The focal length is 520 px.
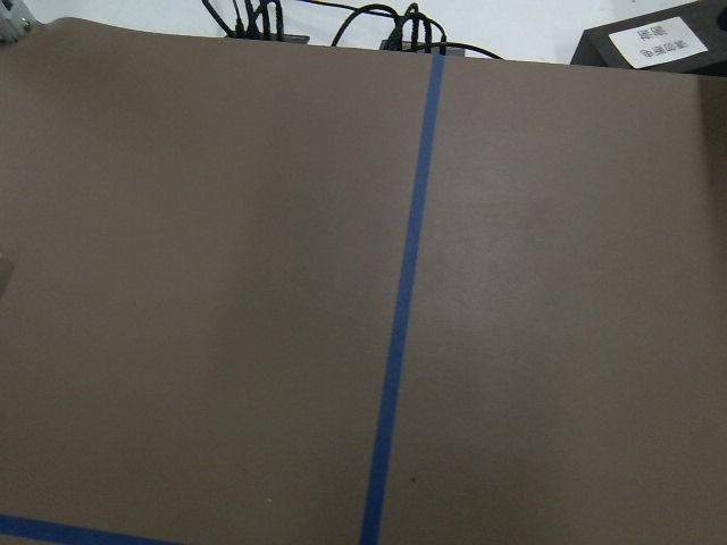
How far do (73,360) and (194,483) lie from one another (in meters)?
0.119

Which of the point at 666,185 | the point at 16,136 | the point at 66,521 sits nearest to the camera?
the point at 66,521

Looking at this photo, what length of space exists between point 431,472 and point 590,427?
10.3cm

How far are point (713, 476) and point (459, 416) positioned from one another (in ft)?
0.502

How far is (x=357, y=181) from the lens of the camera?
0.401 m

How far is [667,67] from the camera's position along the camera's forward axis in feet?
1.597

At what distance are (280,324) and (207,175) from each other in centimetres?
13.8

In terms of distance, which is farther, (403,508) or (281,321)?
(281,321)

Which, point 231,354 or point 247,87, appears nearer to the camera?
point 231,354

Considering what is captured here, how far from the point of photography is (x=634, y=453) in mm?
316

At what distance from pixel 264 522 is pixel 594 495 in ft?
0.637

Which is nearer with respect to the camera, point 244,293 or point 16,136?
point 244,293

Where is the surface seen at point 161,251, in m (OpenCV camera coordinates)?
(-0.146, -0.014, 0.379)

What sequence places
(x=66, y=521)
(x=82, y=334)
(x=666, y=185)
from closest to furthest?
(x=66, y=521), (x=82, y=334), (x=666, y=185)

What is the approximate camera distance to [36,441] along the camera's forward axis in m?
0.326

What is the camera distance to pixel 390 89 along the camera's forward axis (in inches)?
17.28

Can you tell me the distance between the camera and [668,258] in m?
0.370

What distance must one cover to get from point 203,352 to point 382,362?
0.388 ft

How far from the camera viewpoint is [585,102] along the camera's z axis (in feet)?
1.409

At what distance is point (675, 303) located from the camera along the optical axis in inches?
14.00

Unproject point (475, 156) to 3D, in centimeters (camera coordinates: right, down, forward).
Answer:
(8.7, -8.9, 40.9)

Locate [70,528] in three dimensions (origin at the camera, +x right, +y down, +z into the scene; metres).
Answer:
(-0.171, 0.151, 0.305)

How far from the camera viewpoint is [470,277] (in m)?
0.366
